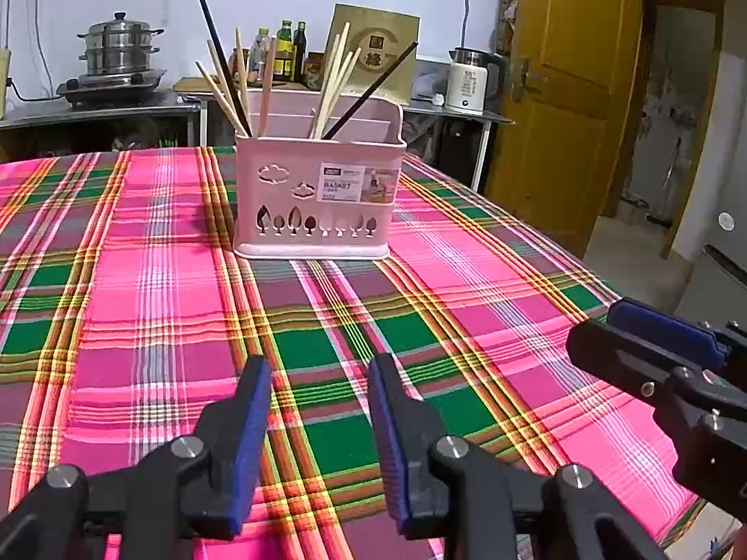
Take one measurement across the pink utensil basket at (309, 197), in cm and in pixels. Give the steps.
True size ≈ 13.9 cm
Opposite edges: (237, 173), (398, 177)
Apparent size = √((398 - 237)² + (177 - 173)²) = 161 px
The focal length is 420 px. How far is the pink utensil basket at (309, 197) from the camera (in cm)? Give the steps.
Depth = focal length × true size / apparent size = 420 × 13.9 / 161 = 36.3 cm
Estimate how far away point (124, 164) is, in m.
0.588
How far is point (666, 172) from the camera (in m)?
2.944
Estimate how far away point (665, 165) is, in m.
2.910
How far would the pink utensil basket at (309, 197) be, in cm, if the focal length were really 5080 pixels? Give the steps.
Depth = focal length × true size / apparent size = 5080 × 13.9 / 161 = 438.6 cm
